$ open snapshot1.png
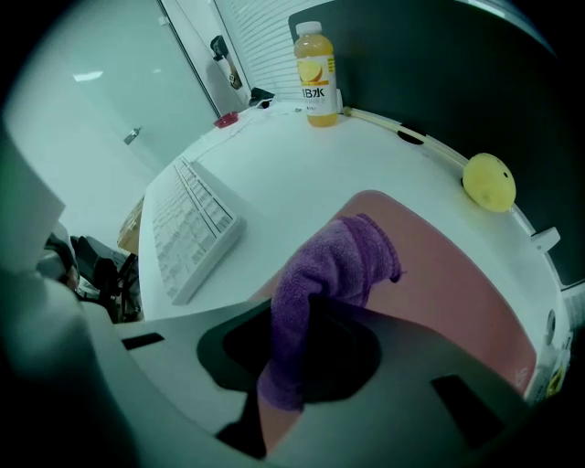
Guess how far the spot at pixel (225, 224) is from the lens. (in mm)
approx. 135 mm
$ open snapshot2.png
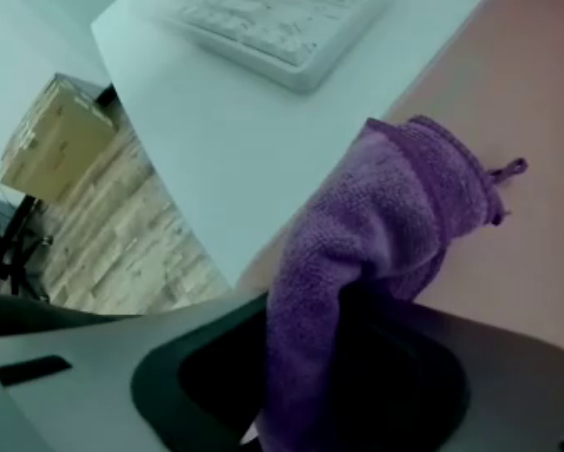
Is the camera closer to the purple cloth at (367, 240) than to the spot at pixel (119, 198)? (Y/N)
Y
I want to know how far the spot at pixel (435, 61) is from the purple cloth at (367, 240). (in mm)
approx. 129 mm
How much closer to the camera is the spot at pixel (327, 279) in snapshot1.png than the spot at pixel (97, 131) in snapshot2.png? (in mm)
1202 mm
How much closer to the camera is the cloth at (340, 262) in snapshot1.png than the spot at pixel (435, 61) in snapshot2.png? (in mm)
32 mm
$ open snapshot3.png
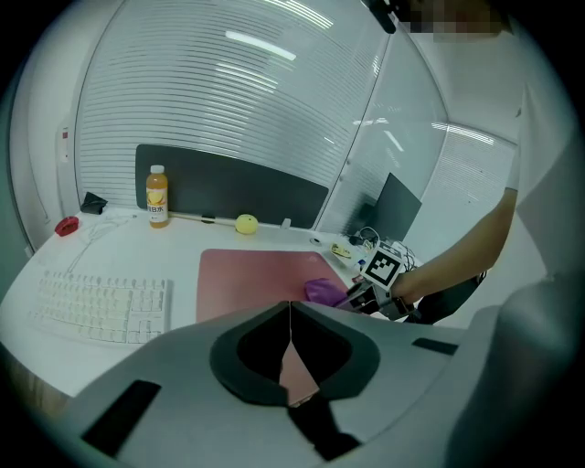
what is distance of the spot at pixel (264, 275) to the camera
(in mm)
approx. 373 mm
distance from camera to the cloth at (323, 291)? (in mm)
approx. 349 mm
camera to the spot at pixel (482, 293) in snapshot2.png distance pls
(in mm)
approx. 97 mm
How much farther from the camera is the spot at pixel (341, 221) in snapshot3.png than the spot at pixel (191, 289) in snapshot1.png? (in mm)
702 mm
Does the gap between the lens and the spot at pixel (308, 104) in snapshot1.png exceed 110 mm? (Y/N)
Y
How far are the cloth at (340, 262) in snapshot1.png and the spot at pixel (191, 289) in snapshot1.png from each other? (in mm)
approx. 160 mm
